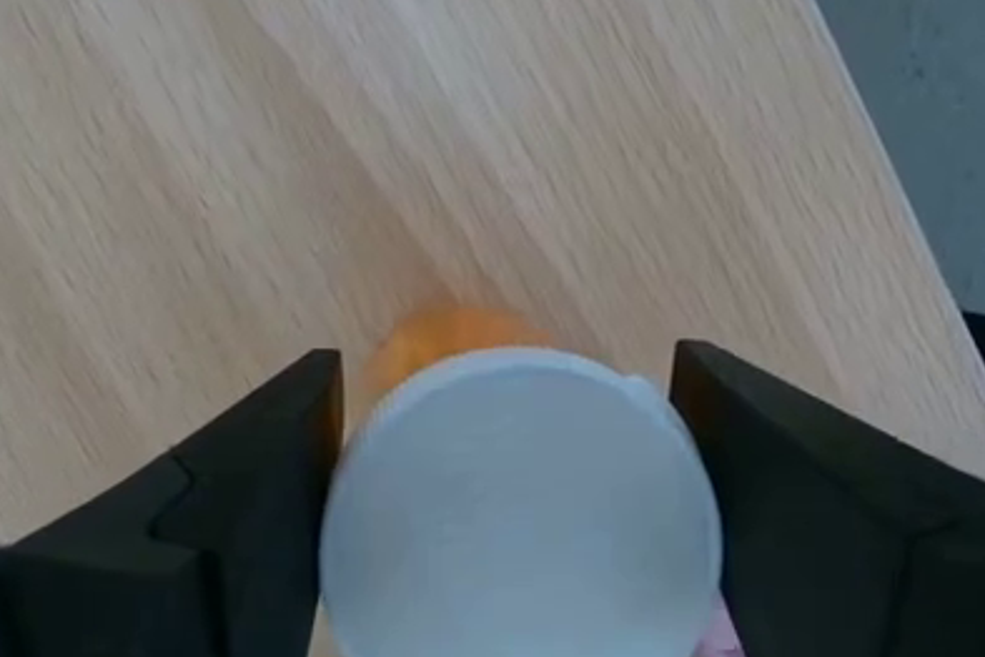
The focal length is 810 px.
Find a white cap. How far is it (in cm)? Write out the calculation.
Location: (522, 540)
Opposite edges: (324, 519), (718, 519)
Apparent size = 718 - 324 = 394 px
Physical size: about 4.0 cm
Distance = focal length * physical size / apparent size = 810 * 4.0 / 394 = 8.2 cm
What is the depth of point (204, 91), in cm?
14.0
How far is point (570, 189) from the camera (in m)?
0.14
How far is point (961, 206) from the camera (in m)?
1.12
